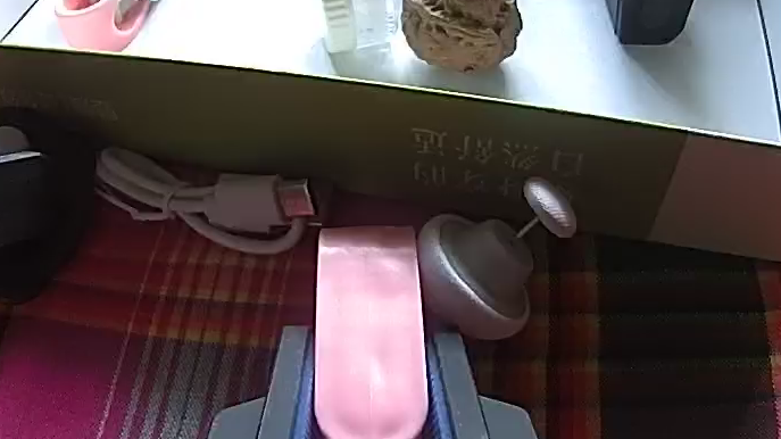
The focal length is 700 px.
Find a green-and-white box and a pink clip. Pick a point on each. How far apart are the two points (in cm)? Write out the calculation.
Green-and-white box: pixel (723, 141), depth ≈ 11.1 cm
Pink clip: pixel (370, 305), depth ≈ 11.4 cm
Difference across the image ≈ 6.8 cm
Depth difference = 11.4 - 11.1 = 0.3 cm
Total distance = √(difference across the image² + depth difference²) = √(6.8² + 0.3²) = 6.8 cm
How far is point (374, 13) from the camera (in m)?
0.170
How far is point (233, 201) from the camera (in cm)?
14.3
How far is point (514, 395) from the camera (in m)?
0.124
